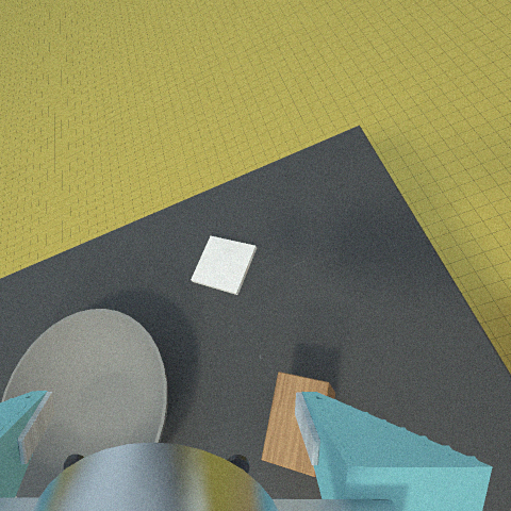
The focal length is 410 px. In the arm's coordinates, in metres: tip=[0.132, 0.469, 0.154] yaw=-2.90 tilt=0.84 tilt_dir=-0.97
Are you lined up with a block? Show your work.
Block: pixel (284, 424)
Spot straight below the gripper: (286, 441)
Gap right in the picture ≈ 0.000 m
Gap up in the picture ≈ 0.011 m
Picture right, in the arm's axes = (cos(yaw), sin(yaw)) = (cos(-2.90), sin(-2.90)) = (-0.971, -0.239)
Picture up, in the arm's axes = (-sin(yaw), cos(yaw)) = (0.239, -0.971)
Move = gap right · picture right + gap up · picture up = 0.000 · (-0.971, -0.239) + 0.011 · (0.239, -0.971) = (0.003, -0.011) m
Goal = tip + move = (0.132, 0.469) + (0.003, -0.011) = (0.135, 0.458) m
Length of the move = √(0.003² + (-0.011)²) = 0.011 m
Lined up (within 0.02 m)? 0.011 < 0.02, so yes
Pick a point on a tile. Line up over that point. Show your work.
Tile: pixel (224, 264)
Spot straight below the gripper: (286, 441)
Gap right in the picture ≈ -0.057 m
Gap up in the picture ≈ 0.172 m
Picture right, in the arm's axes = (cos(yaw), sin(yaw)) = (cos(-2.90), sin(-2.90)) = (-0.971, -0.239)
Picture up, in the arm's axes = (-sin(yaw), cos(yaw)) = (0.239, -0.971)
Move = gap right · picture right + gap up · picture up = -0.057 · (-0.971, -0.239) + 0.172 · (0.239, -0.971) = (0.096, -0.153) m
Goal = tip + move = (0.132, 0.469) + (0.096, -0.153) = (0.228, 0.316) m
Length of the move = √(0.096² + (-0.153)²) = 0.181 m
Lined up to begin with (within 0.02 m)? 0.181 ≥ 0.02, so no
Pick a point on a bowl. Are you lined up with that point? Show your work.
Bowl: pixel (92, 390)
Spot straight below the gripper: (286, 441)
Gap right in the picture ≈ -0.202 m
Gap up in the picture ≈ 0.056 m
Picture right, in the arm's axes = (cos(yaw), sin(yaw)) = (cos(-2.90), sin(-2.90)) = (-0.971, -0.239)
Picture up, in the arm's axes = (-sin(yaw), cos(yaw)) = (0.239, -0.971)
Move = gap right · picture right + gap up · picture up = -0.202 · (-0.971, -0.239) + 0.056 · (0.239, -0.971) = (0.210, -0.006) m
Goal = tip + move = (0.132, 0.469) + (0.210, -0.006) = (0.342, 0.463) m
Length of the move = √(0.210² + (-0.006)²) = 0.210 m
Lined up (within 0.02 m)? 0.210 ≥ 0.02, so no
